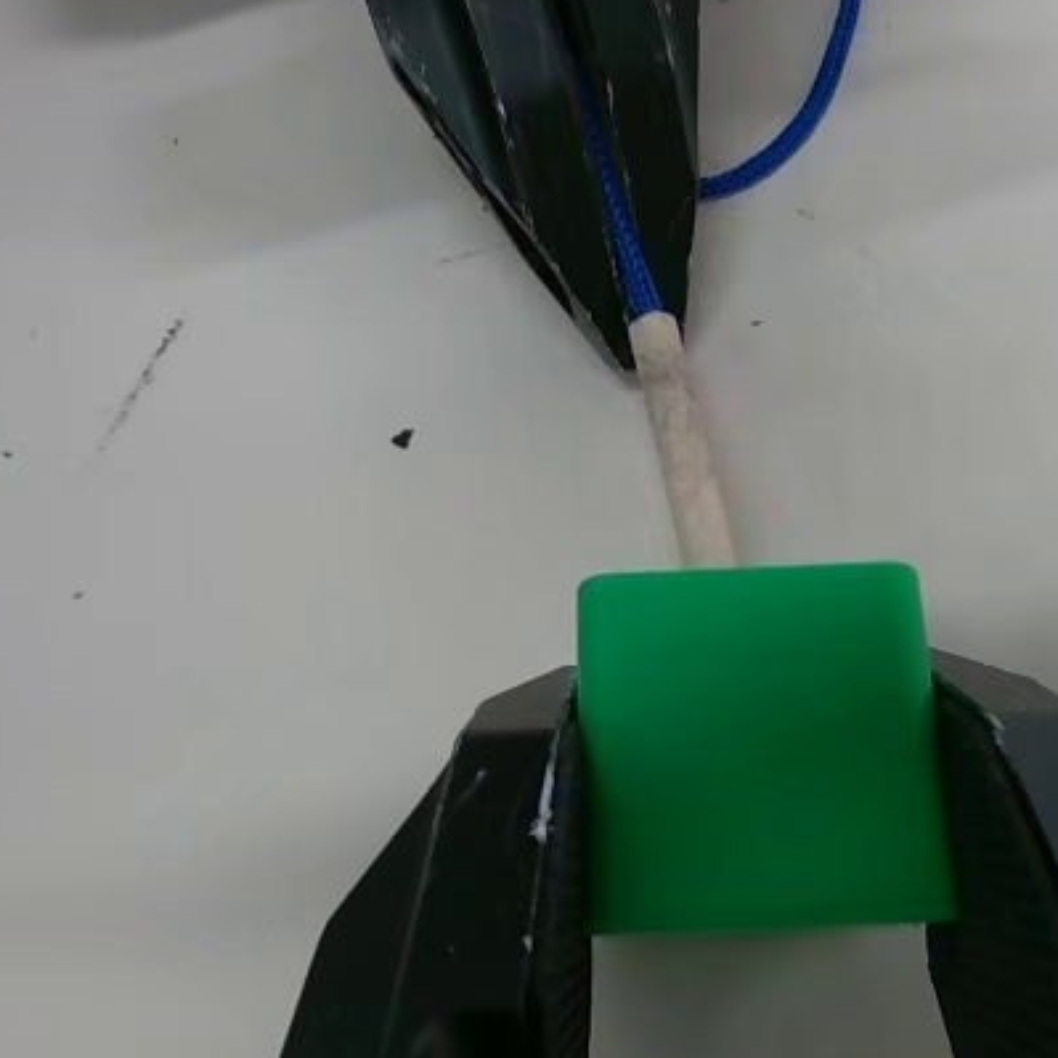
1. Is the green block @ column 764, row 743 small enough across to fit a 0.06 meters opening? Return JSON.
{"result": true}
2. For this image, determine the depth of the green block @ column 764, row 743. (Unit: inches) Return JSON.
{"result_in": 3.2}
